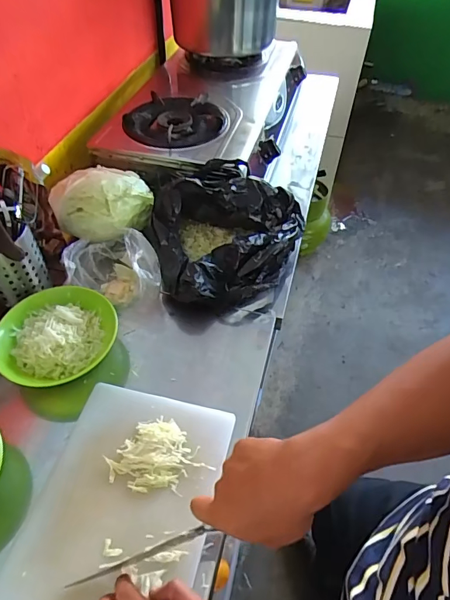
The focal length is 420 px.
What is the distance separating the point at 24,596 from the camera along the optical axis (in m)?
0.443

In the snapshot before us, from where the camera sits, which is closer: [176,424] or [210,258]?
[176,424]

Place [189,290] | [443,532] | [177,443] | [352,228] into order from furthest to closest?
[352,228] → [189,290] → [177,443] → [443,532]

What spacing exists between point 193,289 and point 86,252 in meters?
0.199

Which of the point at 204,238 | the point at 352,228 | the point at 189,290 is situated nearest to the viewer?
the point at 189,290

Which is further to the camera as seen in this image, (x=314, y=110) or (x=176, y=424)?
(x=314, y=110)

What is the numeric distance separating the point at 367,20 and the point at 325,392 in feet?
4.188

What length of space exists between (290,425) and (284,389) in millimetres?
131

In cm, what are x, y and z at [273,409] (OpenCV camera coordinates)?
(16.5, 37.0, 142.0)

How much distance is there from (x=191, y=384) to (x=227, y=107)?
2.001 ft

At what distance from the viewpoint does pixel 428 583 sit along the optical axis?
0.312 meters

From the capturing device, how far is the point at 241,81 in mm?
1061

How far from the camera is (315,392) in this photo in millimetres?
1473

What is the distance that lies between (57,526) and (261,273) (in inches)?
18.47

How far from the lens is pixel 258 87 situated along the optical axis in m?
1.093

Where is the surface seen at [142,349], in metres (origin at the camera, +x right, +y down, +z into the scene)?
(-0.128, 0.077, 0.653)

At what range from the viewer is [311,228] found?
5.782ft

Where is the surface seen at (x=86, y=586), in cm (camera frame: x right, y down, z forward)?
(-14.7, 30.3, 44.5)

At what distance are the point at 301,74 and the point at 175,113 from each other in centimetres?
41.9

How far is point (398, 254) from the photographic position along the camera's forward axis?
6.152 feet

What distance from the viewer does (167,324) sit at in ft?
2.359

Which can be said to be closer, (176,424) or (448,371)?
(448,371)

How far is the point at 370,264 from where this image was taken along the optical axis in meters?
1.837
